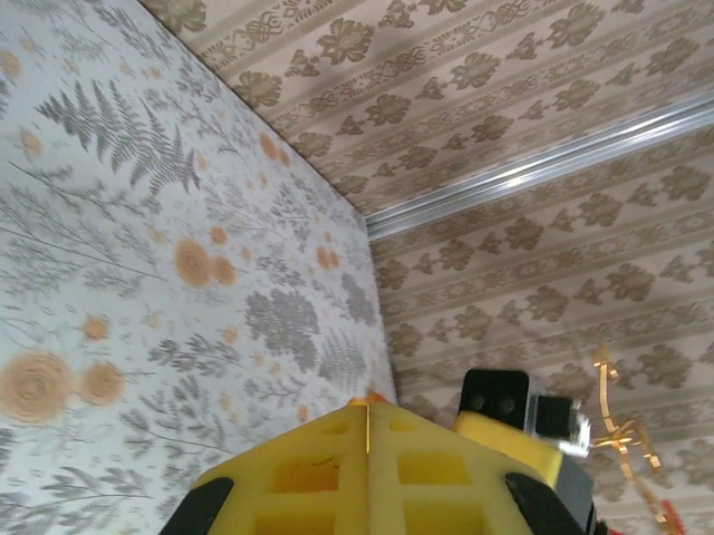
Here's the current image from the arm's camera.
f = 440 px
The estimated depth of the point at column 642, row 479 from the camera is 63.5cm.
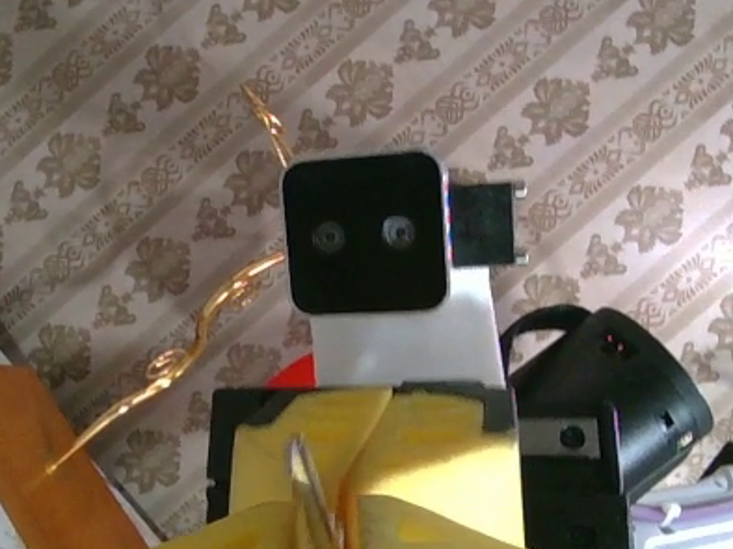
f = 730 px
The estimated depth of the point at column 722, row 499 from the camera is 40.1cm.
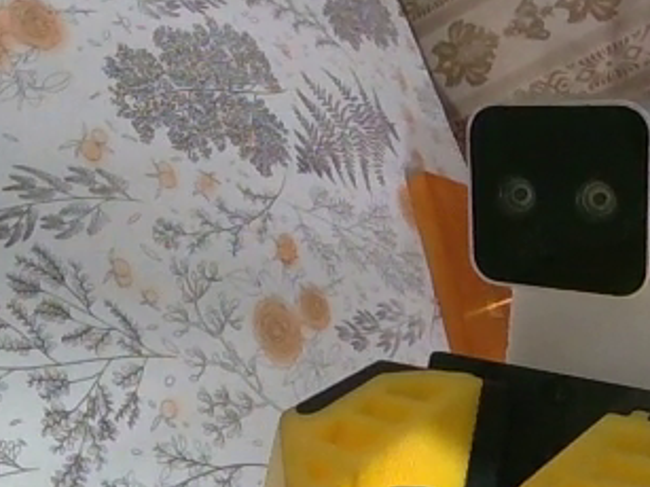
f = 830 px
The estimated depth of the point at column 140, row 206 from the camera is 42.0cm.
